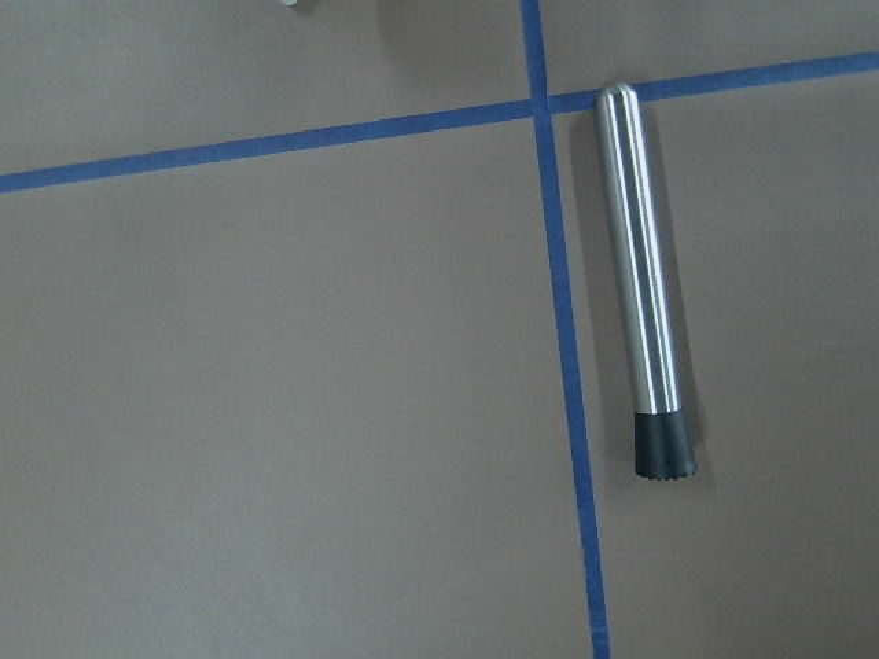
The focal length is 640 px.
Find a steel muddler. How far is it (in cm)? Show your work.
Pixel: (644, 288)
Endpoints: (607, 87), (667, 479)
Apparent span = sqrt((667 - 607)^2 + (479 - 87)^2) = 397 px
Actual span: about 21.2 cm
Depth = focal length * actual span / apparent span = 640 * 21.2 / 397 = 34.2 cm
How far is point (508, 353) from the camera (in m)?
0.362
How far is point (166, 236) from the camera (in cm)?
36.7
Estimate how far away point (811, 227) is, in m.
0.345
